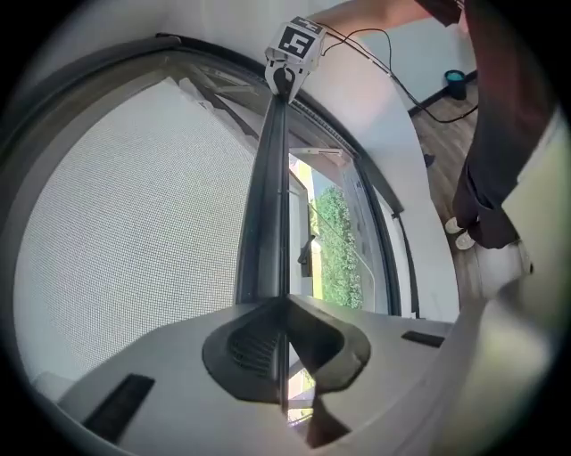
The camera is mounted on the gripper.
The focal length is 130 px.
What's the depth to the point at (392,264)? Tell me briefly. I'd estimate 32cm.
Compared with the point at (194,134), is the point at (234,154) farther from the camera? Yes
Please tell me the depth of the point at (361,191) as seen from the camera. Tell me briefly. It's 46cm away.
What is the depth value of the point at (212,211)? Tell me briefly. It's about 29cm away.
What's the z-distance of the point at (213,250) from the camera? Tell me briefly. Depth: 27cm.
Depth estimate for the point at (388,310), please. Tell me briefly. 28cm.
What is the true 3D distance from the point at (212,211) to the point at (234,154)? Tell me briefly. Around 22cm, point to point.
Roughly how far is the point at (388,310) from the point at (194,134) in the actual scene? Tell me briefly. About 71cm, straight-line.
